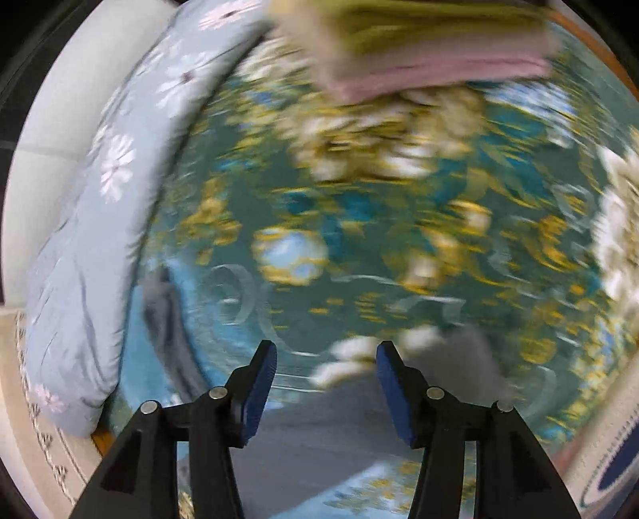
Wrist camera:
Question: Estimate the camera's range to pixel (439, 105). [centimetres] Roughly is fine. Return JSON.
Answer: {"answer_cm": 20}

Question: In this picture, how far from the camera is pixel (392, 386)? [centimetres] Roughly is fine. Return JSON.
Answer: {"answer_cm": 9}

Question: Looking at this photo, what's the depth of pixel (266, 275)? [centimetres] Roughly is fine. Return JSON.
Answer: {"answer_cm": 31}

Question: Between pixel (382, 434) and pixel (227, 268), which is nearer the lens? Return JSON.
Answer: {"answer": "pixel (382, 434)"}

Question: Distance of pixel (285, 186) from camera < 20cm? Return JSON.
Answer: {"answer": false}

